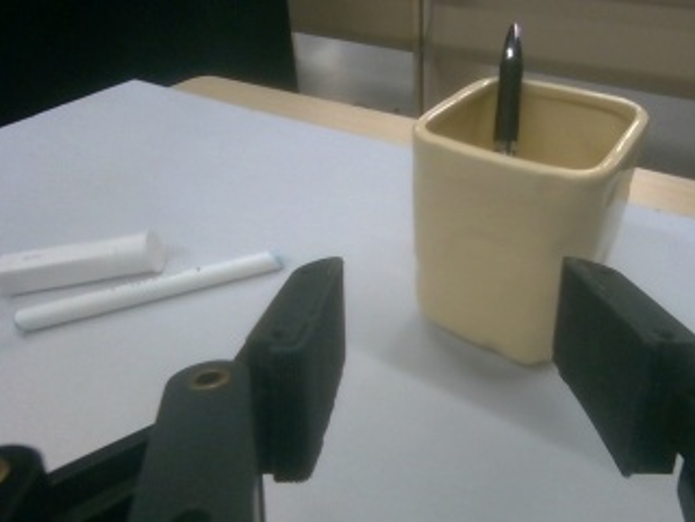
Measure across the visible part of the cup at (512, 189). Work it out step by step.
True size ≈ 12.9 cm
Endpoints: (471, 340), (542, 84)
Size in pixels = √((542 − 471)² + (340 − 84)²) = 266 px
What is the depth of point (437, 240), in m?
0.21
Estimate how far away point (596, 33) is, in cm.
139.2
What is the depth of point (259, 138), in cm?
44.4
